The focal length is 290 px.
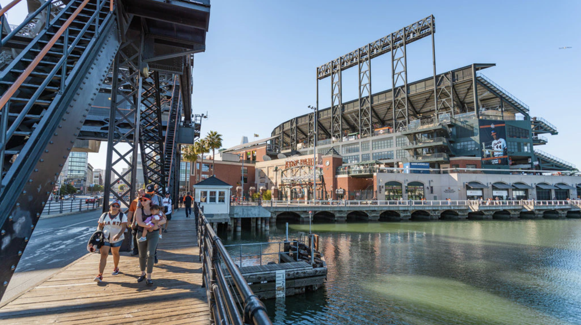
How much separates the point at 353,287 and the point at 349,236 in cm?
1529

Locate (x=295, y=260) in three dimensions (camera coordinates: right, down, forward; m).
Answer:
(0.30, 5.56, 16.33)

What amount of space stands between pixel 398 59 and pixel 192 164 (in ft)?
182

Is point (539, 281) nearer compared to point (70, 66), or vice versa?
point (70, 66)

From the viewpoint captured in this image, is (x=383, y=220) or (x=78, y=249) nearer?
(x=78, y=249)

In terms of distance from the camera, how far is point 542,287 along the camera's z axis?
14570mm

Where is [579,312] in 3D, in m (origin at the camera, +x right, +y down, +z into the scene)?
(11.85, 6.15, 11.81)

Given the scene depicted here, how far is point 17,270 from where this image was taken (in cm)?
1133

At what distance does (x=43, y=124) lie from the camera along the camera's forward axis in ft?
11.5

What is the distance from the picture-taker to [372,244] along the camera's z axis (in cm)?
2506

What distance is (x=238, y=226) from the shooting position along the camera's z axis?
32188mm

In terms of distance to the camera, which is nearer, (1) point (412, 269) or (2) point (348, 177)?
(1) point (412, 269)

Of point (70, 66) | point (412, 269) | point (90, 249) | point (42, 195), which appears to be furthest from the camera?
point (412, 269)

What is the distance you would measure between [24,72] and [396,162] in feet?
213

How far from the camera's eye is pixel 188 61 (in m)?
17.1

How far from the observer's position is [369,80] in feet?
241

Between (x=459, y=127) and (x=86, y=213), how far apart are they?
66843 millimetres

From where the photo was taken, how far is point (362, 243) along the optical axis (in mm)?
25719

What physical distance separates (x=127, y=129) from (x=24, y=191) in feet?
55.6

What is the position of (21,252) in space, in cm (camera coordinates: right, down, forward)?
(-296, 99, 316)

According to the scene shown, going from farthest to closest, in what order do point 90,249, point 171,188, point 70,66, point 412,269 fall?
1. point 171,188
2. point 412,269
3. point 90,249
4. point 70,66

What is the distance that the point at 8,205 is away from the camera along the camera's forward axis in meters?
2.96

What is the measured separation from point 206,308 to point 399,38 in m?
79.0
